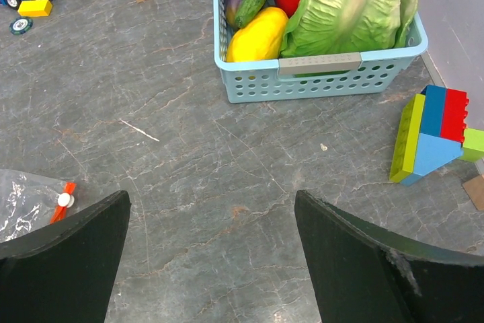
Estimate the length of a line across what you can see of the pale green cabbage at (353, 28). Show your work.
Physical size ≈ 11.8 cm
Endpoints: (286, 28), (407, 28)
Apparent size = 407 − 286 = 121 px
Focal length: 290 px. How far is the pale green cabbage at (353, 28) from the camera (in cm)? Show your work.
Distance from the camera = focal length × physical size / apparent size = 290 × 11.8 / 121 = 28.3 cm
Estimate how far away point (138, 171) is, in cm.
35.6
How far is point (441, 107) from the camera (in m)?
0.305
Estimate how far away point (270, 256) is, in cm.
29.9
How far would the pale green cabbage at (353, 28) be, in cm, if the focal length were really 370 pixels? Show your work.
Distance from the camera = focal length × physical size / apparent size = 370 × 11.8 / 121 = 36.1 cm
